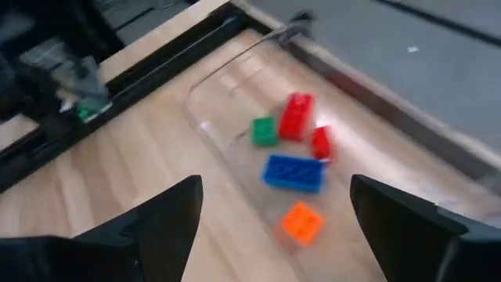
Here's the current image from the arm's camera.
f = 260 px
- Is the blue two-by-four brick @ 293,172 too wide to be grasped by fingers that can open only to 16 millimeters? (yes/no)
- yes
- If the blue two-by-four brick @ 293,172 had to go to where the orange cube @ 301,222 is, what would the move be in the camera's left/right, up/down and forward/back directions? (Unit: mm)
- 6 millimeters right, then 48 millimeters down, then 23 millimeters back
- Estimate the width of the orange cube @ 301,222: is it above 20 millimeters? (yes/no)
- yes
